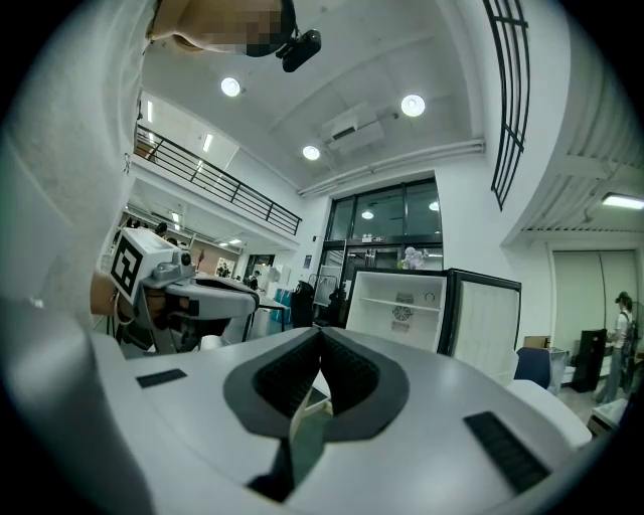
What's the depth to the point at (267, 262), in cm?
640.5 centimetres

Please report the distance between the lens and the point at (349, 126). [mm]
2996 millimetres

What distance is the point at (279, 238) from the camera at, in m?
5.127 metres

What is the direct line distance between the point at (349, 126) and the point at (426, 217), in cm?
300.8 centimetres

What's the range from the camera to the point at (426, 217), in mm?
3411 millimetres

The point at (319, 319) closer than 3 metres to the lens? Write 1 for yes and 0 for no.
0

